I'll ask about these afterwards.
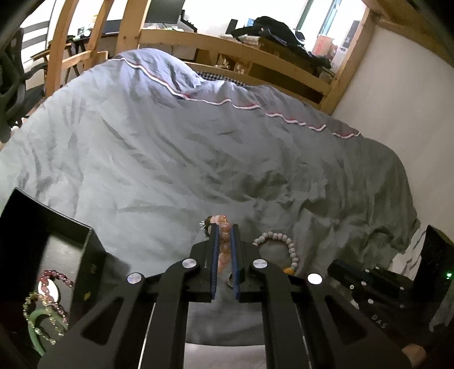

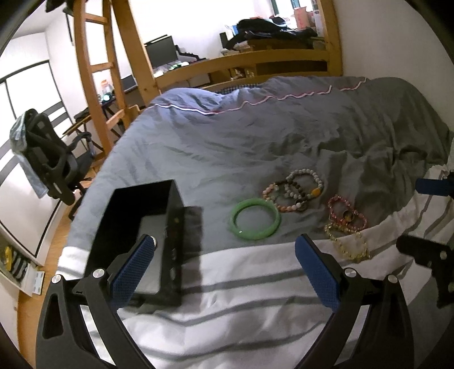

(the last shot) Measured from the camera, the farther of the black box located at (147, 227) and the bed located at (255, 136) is the bed.
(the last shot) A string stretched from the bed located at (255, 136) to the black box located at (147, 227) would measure 30.2 centimetres.
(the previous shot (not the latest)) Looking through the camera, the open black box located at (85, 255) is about 9.6 centimetres away.
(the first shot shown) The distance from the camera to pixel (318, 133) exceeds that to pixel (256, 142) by 14.6 centimetres.
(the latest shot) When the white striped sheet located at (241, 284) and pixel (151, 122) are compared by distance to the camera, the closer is the white striped sheet located at (241, 284).
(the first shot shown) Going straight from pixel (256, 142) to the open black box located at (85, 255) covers 33.3 centimetres.
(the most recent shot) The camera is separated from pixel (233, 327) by 12.9 centimetres.
